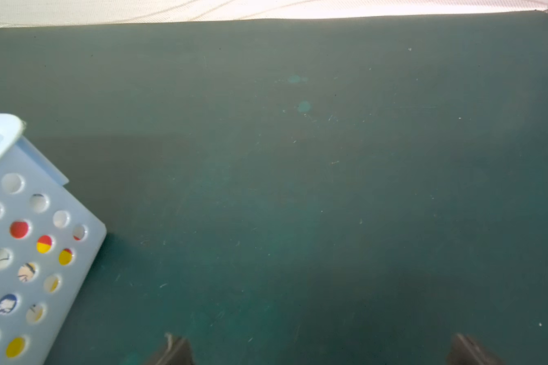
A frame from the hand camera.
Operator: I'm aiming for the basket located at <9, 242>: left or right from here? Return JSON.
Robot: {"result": "left"}
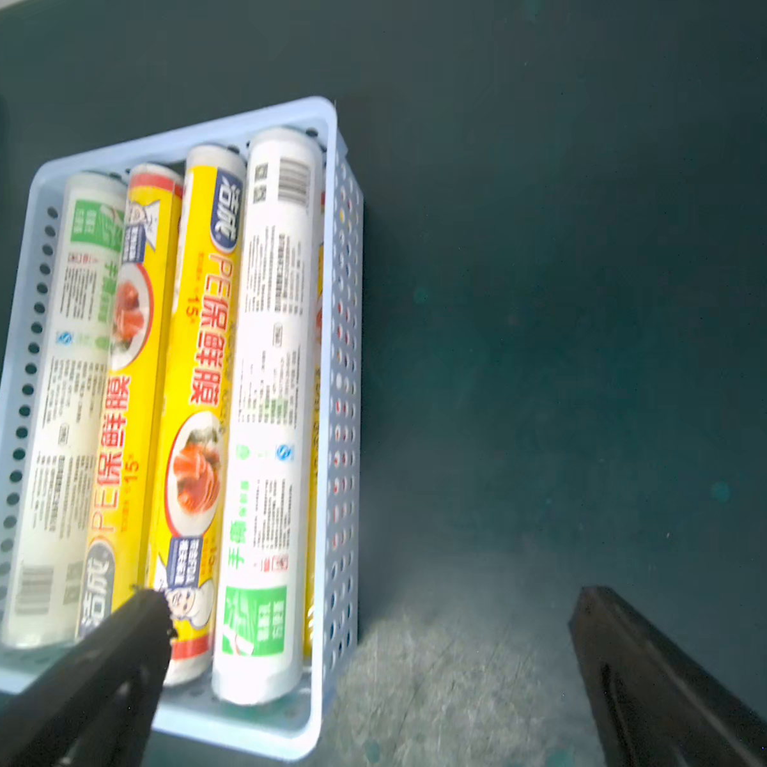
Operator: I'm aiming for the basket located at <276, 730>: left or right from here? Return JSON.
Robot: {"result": "left"}
